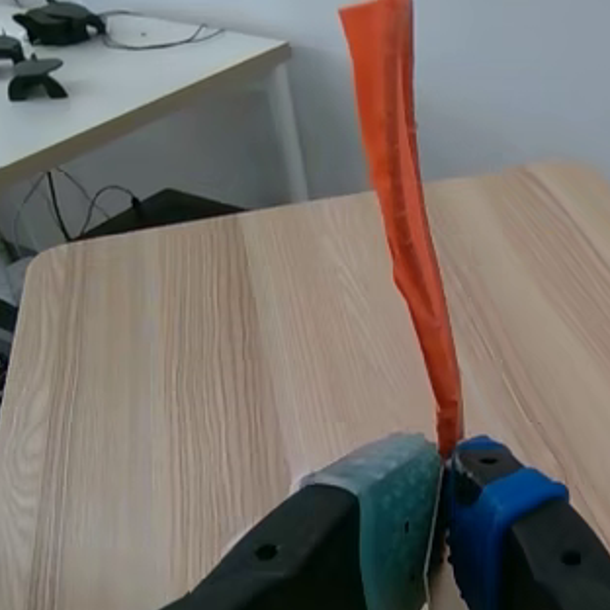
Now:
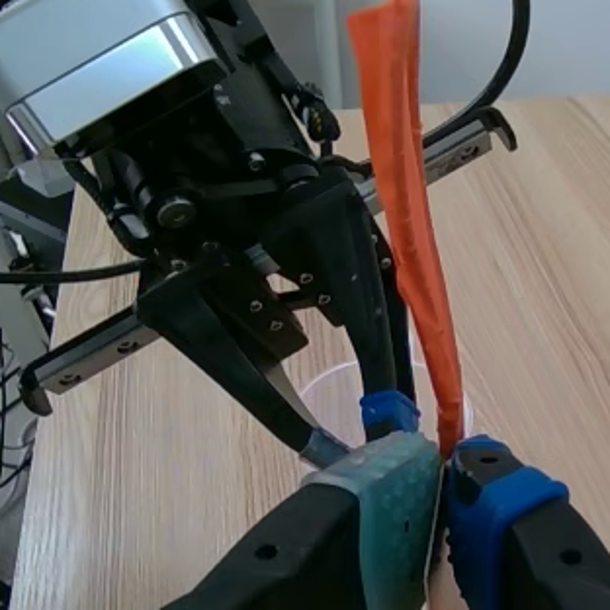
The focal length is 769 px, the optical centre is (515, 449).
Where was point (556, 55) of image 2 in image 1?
[511, 122]
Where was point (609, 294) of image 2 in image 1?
[565, 381]
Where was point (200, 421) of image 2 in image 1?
[137, 565]
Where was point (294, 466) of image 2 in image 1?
out of view
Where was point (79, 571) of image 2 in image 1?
out of view
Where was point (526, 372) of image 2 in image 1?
hidden
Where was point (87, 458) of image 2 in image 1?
out of view
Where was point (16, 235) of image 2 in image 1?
out of view
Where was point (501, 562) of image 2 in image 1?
on the gripper
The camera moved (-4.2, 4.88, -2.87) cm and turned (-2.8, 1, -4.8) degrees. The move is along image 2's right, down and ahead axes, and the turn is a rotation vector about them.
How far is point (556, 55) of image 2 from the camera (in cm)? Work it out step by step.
Same point in image 1: (511, 122)
Lens distortion: small
Without the rotation = (511, 122) rotated by (2.8, -1, 4.8) degrees = (527, 77)
Disparity in x = 527 - 556 = -29 px
Pixels from centre = 527 - 515 = 12 px
Depth = (focal length * move right - pixels from centre * move ahead) / disparity = (769 * (-4.2) - 12 * (-2.87)) / (-29) = (-3229.8 - (-34.44)) / (-29) = -3195.36 / (-29) = 110.2 cm
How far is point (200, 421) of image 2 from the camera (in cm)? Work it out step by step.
Same point in image 1: (137, 565)
Lens distortion: small
Without the rotation = (137, 565) rotated by (2.8, -1, 4.8) degrees = (115, 495)
Disparity in x = 115 - 200 = -85 px
Pixels from centre = 115 - 515 = -400 px
Depth = (focal length * move right - pixels from centre * move ahead) / disparity = (769 * (-4.2) - (-400) * (-2.87)) / (-85) = (-3229.8 - 1148) / (-85) = -4377.8 / (-85) = 51.5 cm
